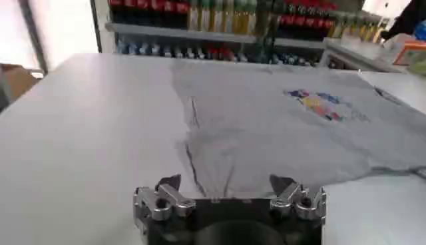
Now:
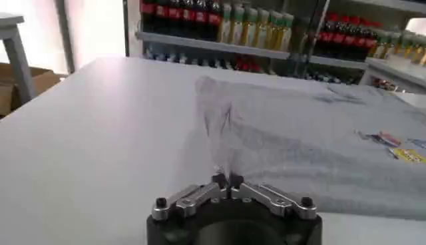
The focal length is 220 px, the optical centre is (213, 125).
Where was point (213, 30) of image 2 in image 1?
[182, 18]
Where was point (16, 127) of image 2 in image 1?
[16, 120]
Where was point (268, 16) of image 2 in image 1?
[233, 2]
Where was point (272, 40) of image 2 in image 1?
[239, 25]
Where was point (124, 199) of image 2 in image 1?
[106, 162]
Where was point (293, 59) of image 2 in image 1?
[260, 42]
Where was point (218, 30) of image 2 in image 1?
[187, 19]
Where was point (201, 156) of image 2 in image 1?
[162, 131]
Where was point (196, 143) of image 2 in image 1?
[159, 122]
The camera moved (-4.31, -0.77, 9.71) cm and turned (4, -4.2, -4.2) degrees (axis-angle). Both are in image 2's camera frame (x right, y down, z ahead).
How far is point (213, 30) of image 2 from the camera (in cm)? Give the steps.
Same point in image 1: (182, 18)
Lens distortion: small
With the camera's turn undone = (182, 18) rotated by (-4, 4.2, 4.2) degrees = (206, 36)
Parallax in x = 206 - 213 = -7 px, too small to triangulate
Depth: about 125.1 cm
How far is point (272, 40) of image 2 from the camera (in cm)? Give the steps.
Same point in image 1: (239, 25)
Lens distortion: small
With the camera's turn undone = (239, 25) rotated by (-4, 4.2, 4.2) degrees = (261, 45)
Parallax in x = 261 - 272 = -11 px
Pixels from centre = 261 - 213 = 48 px
Depth = (focal length * move right - pixels from centre * move ahead) / parallax = (220 * (-4.31) - 48 * 9.71) / (-11) = (-948.2 - 466.08) / (-11) = -1414.28 / (-11) = 128.6 cm
